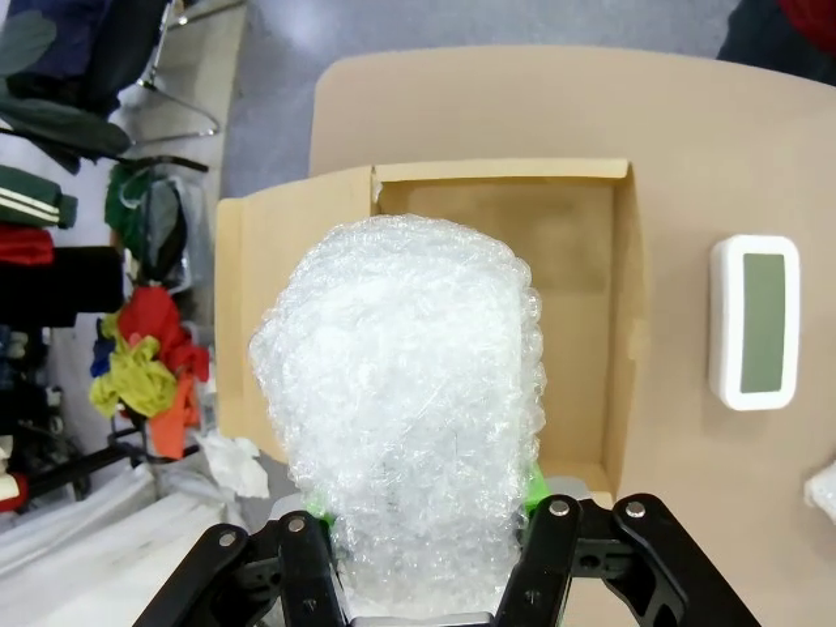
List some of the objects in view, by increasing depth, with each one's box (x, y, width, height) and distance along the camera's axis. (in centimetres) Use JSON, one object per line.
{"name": "white digital thermometer", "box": [709, 235, 92, 175], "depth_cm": 30.3}
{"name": "open cardboard box", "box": [216, 159, 429, 336], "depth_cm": 37.8}
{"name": "red cloth", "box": [0, 225, 54, 40], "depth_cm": 80.8}
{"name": "white plastic sheet", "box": [0, 494, 223, 133], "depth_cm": 100.3}
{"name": "white plastic sheet", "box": [0, 466, 155, 111], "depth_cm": 104.9}
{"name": "black chair", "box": [0, 0, 221, 174], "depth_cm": 111.4}
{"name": "yellow cloth", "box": [90, 315, 88, 103], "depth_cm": 131.2}
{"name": "red cloth", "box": [118, 286, 91, 95], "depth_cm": 137.5}
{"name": "orange cloth", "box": [149, 371, 51, 89], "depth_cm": 139.0}

